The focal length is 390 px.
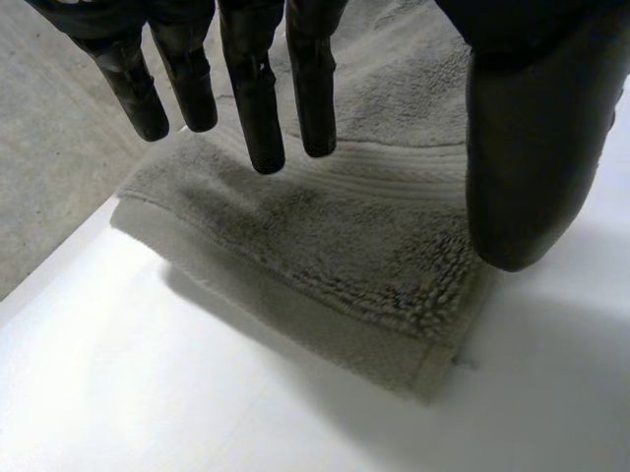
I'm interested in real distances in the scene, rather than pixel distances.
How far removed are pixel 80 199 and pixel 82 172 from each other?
0.039 m

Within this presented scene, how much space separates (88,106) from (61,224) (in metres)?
0.173

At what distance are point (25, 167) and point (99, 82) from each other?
0.157m

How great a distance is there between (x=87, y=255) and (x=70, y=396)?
219 millimetres

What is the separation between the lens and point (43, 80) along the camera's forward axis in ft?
1.677

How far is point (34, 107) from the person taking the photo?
510 mm

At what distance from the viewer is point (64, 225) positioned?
0.550 metres

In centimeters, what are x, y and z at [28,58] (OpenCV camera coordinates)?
(-37.4, -23.5, 49.8)

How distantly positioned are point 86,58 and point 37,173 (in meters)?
0.174

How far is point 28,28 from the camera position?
494 millimetres

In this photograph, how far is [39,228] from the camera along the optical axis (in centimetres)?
53.4

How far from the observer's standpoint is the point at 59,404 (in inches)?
8.37

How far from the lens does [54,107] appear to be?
522mm

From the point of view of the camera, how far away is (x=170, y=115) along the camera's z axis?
2.011 ft

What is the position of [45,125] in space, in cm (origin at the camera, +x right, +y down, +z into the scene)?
(-36.7, -15.5, 52.0)

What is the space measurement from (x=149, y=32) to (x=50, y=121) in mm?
194

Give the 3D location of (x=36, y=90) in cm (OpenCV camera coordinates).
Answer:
(-37.1, -19.8, 50.9)

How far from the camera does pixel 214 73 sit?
0.642 meters
